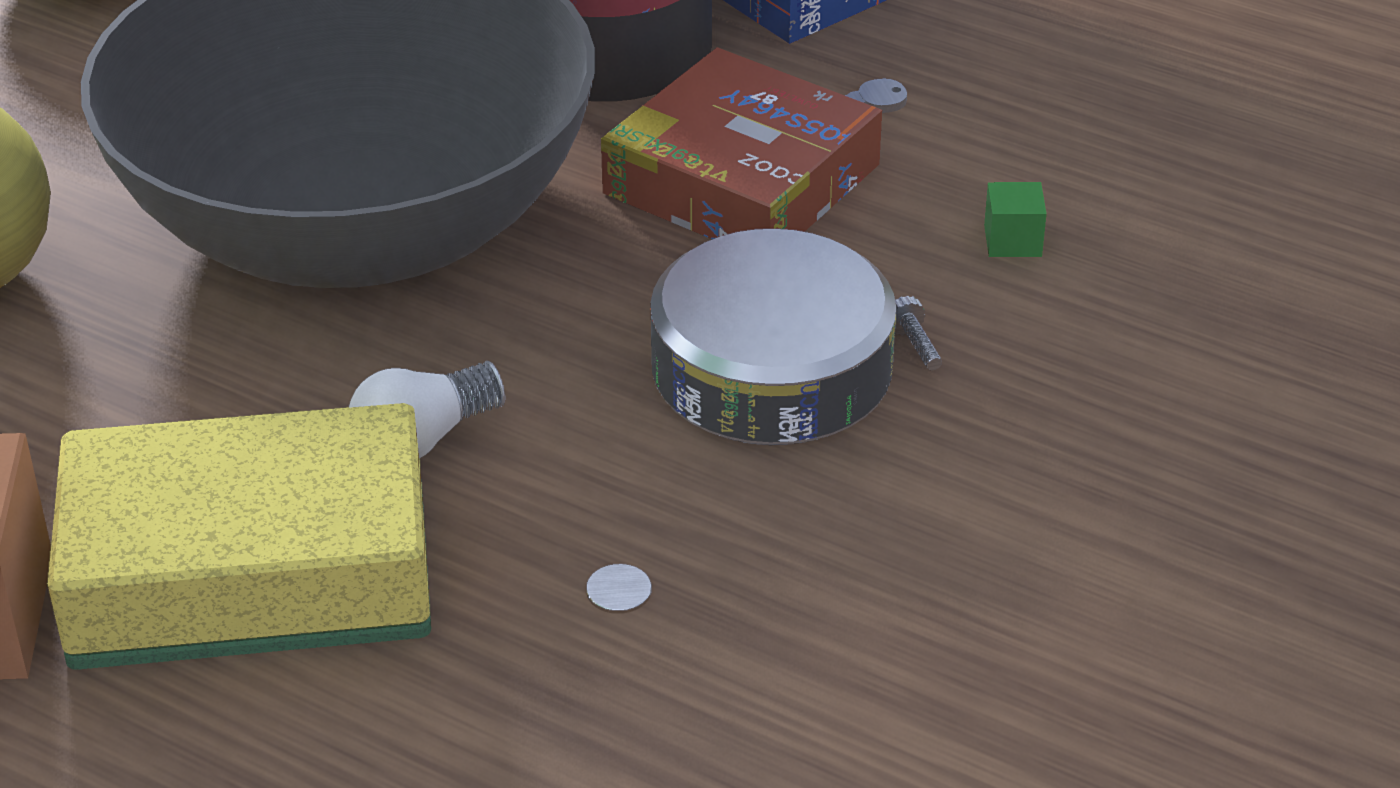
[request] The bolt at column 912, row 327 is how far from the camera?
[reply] around 0.916 meters
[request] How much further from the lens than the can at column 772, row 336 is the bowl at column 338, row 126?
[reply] around 0.145 meters
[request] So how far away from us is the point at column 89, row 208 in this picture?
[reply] around 0.988 meters
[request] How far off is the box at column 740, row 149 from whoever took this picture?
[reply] around 0.970 meters
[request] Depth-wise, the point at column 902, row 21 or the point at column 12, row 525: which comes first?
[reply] the point at column 12, row 525
